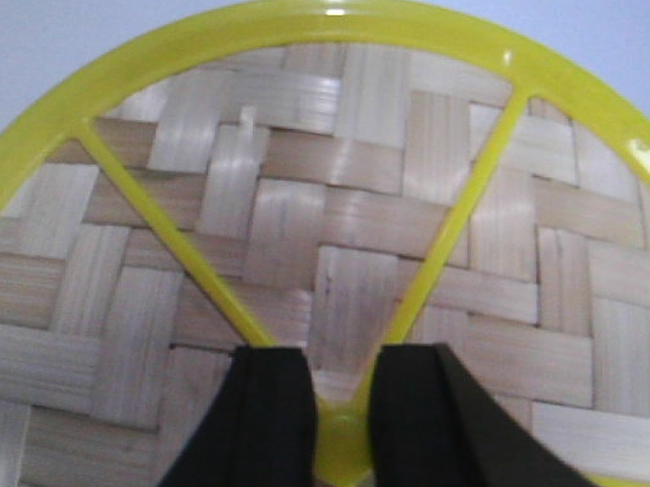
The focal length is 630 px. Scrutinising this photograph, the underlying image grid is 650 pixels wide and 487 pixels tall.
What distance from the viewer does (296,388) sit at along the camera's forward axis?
0.328 feet

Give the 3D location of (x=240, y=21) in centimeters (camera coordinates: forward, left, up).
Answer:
(16.4, 2.2, 5.9)

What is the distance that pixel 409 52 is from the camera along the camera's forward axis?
6.72 inches

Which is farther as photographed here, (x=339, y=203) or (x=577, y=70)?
(x=577, y=70)

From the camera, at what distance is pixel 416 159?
6.19 inches

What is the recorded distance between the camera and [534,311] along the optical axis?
14.8 cm

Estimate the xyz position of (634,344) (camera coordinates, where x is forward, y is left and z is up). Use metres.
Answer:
(0.150, -0.073, -0.024)

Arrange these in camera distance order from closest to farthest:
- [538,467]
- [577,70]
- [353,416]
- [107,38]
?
[538,467] < [353,416] < [577,70] < [107,38]

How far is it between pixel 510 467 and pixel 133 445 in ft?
0.278

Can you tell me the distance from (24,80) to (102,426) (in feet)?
0.999

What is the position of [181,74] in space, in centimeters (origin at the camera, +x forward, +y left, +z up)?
(16.4, 3.7, 4.4)

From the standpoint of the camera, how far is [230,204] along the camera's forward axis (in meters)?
0.150

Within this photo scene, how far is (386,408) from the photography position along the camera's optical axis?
98mm

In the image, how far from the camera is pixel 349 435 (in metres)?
0.121

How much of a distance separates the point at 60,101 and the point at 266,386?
0.322 feet

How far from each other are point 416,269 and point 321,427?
45 mm

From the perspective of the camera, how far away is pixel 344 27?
16.8 cm

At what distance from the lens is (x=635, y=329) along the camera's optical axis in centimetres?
15.1

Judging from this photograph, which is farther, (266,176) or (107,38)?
(107,38)

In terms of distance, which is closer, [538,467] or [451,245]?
[538,467]

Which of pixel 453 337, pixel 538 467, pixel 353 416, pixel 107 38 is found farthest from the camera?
pixel 107 38

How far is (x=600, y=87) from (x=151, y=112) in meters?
0.119
